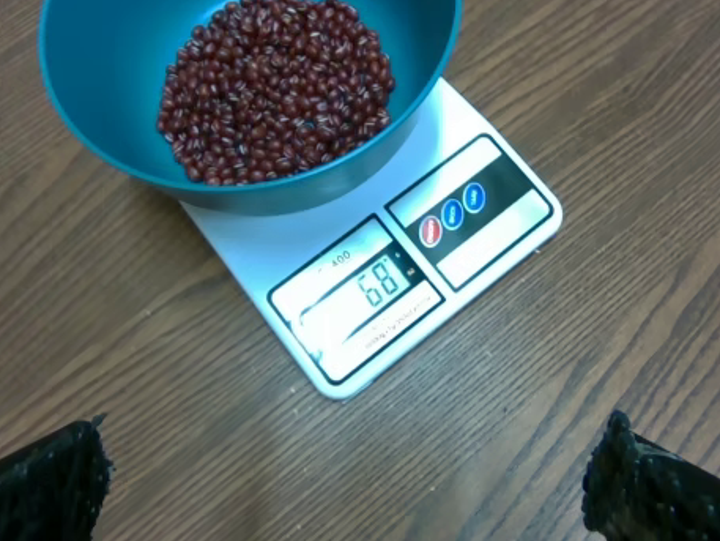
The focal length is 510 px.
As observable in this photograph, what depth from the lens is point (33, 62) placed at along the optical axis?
12.79 inches

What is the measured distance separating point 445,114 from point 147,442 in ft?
0.735

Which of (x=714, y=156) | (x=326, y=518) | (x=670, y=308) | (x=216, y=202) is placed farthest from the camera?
(x=714, y=156)

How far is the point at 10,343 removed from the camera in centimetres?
26.7

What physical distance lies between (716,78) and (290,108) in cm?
24.7

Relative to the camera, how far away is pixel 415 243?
253 millimetres

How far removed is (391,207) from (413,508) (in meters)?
0.142

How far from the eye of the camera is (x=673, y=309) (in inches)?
10.04

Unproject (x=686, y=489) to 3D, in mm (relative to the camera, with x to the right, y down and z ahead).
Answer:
(46, 31, 72)

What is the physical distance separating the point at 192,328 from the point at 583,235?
0.210 m

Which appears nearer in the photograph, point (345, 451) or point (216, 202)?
point (216, 202)

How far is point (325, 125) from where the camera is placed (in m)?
0.244

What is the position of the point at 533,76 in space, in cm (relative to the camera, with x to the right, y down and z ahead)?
(10.2, -11.4, 30.1)

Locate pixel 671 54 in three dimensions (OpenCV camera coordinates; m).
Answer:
(0.185, -0.128, 0.301)

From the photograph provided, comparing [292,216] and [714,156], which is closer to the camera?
[292,216]

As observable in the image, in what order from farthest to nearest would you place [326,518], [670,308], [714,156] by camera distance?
[714,156] → [670,308] → [326,518]

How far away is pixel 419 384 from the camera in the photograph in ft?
0.820

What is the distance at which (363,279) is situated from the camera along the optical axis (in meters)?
0.249

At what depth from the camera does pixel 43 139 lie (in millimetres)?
306

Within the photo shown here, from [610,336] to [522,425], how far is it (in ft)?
0.206

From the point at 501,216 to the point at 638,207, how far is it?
8.0cm

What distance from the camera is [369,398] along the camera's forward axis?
24.9 cm

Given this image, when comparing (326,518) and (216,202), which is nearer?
(216,202)
